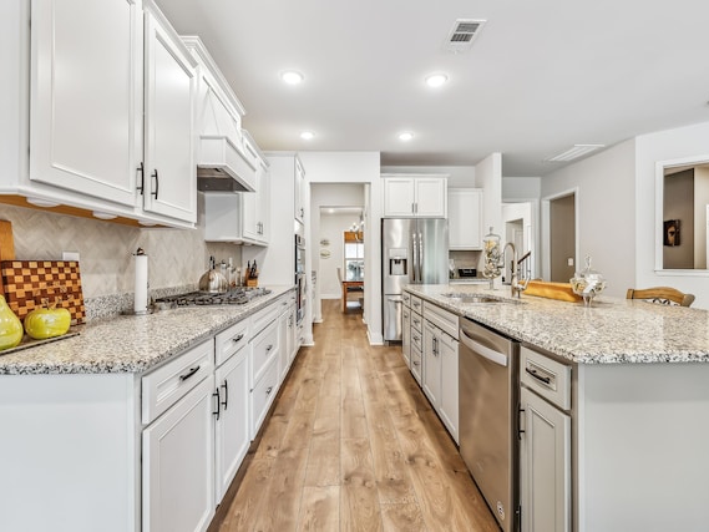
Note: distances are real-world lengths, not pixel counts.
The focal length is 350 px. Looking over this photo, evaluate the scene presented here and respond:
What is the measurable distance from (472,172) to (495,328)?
4.93 m

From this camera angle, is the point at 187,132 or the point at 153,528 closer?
the point at 153,528

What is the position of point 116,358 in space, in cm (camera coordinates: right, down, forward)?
(-64, 25, 93)

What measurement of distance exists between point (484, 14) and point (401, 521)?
2822 mm

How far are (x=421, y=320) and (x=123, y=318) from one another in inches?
81.5

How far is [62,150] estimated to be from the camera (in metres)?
1.01

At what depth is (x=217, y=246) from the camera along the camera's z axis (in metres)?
3.33

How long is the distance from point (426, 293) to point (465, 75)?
1844 millimetres

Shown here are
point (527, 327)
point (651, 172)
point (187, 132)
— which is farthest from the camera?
point (651, 172)

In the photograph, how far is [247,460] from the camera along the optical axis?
6.59 ft

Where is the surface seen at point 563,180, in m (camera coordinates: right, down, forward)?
(3.59, -1.48, 5.95)

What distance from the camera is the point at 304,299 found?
4.60 meters

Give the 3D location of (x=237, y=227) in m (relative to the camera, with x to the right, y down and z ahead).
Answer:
(-1.01, -0.33, 3.00)

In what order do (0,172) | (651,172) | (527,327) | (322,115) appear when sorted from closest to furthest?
(0,172) < (527,327) < (322,115) < (651,172)

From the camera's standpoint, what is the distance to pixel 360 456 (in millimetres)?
2043

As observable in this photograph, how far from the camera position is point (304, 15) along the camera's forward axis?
216cm

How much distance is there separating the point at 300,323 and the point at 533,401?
336 cm

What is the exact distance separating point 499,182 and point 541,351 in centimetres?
452

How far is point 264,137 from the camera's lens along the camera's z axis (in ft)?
14.3

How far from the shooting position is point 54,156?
98 cm

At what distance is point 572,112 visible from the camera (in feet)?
12.1

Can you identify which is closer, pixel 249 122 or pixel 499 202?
pixel 249 122

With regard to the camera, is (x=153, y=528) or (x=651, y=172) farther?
(x=651, y=172)
